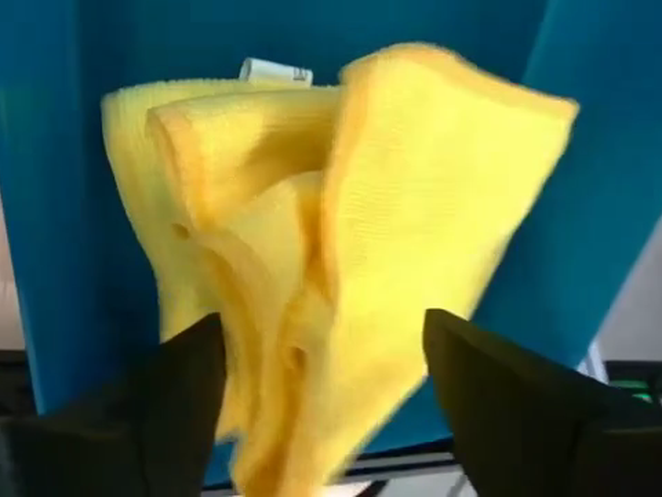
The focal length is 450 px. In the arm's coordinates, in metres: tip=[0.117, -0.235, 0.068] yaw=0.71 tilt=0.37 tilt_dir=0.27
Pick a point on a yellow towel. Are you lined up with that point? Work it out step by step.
Yellow towel: at (320, 235)
Spot straight below the gripper: (320, 325)
Offset right in the picture ≈ 0.003 m
Offset up in the picture ≈ 0.021 m
Picture right, in the arm's axes = (cos(yaw), sin(yaw)) = (cos(0.71), sin(0.71)) = (0.758, 0.652)
Picture up, in the arm's axes = (-sin(yaw), cos(yaw)) = (-0.652, 0.758)
Move = offset right × picture right + offset up × picture up = 0.003 × (0.758, 0.652) + 0.021 × (-0.652, 0.758) = (-0.011, 0.018) m
New position = tip + move = (0.117, -0.235) + (-0.011, 0.018) = (0.106, -0.217) m
Length of the move = √((-0.011)² + 0.018²) = 0.021 m
Lined up (within 0.02 m)? 0.021 ≥ 0.02, so no
